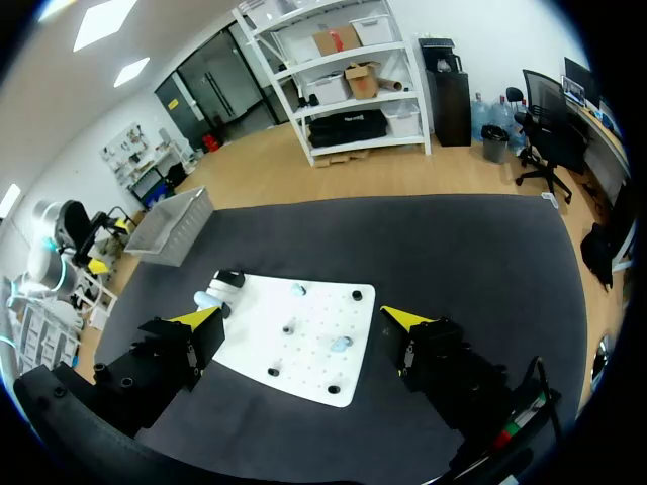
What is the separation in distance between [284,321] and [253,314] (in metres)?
0.057

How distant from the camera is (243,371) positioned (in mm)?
245

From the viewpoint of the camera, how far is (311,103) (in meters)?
1.618

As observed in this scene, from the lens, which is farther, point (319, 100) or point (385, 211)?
point (319, 100)

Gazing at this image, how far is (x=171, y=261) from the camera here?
45.7cm

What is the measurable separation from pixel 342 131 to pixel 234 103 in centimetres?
261.6

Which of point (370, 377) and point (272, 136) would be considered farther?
point (272, 136)

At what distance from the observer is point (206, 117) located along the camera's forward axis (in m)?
3.390

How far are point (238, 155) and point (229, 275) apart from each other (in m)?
3.321

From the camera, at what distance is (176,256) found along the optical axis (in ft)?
1.539

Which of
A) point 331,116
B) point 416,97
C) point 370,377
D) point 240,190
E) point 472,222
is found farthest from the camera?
point 240,190

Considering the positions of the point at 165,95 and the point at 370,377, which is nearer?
the point at 370,377

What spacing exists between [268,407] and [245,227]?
1.207ft

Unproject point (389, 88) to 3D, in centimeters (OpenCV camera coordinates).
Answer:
(65.9, -121.8, 136.5)

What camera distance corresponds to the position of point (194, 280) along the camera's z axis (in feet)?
1.361

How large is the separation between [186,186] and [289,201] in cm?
257.4

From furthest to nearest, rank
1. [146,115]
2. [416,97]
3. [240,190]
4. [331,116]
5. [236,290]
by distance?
[146,115] → [240,190] → [331,116] → [416,97] → [236,290]

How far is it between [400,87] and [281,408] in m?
1.964

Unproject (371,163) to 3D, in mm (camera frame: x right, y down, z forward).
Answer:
(539, -637, 1741)

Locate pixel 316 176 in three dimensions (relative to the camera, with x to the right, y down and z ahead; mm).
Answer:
(66, -544, 1898)

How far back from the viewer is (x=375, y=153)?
1.828 metres

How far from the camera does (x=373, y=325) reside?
23.6 cm

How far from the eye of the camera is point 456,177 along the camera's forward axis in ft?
4.172
